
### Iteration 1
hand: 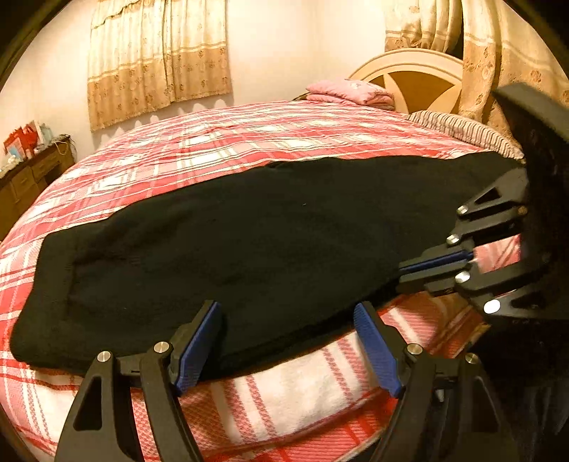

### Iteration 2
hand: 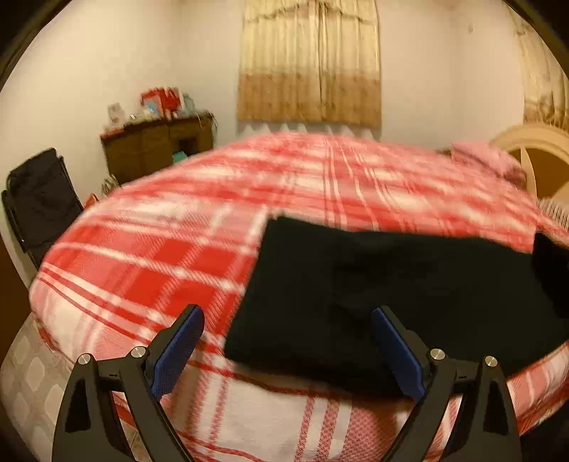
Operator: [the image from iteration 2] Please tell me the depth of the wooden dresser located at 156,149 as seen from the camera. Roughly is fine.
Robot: The wooden dresser located at 156,149 sits about 1360 millimetres away.
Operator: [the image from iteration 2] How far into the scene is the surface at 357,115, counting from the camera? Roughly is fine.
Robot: Estimated at 1829 millimetres.
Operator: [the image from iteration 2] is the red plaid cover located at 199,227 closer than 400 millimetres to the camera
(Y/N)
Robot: Y
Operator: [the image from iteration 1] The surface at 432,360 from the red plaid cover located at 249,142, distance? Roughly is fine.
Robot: approx 386 millimetres
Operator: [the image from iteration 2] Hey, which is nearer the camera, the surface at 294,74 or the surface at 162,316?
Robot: The surface at 162,316 is closer.
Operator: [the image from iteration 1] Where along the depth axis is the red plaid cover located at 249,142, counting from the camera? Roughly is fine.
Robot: Around 351 millimetres.
